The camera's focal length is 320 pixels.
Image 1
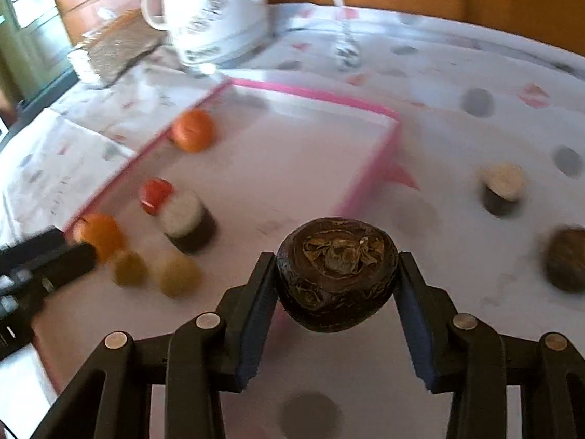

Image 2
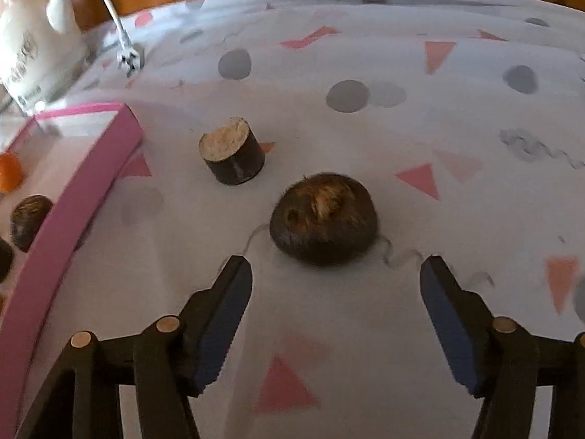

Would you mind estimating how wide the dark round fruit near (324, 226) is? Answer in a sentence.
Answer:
The width across the dark round fruit near (324, 226) works out to 1.9 inches.
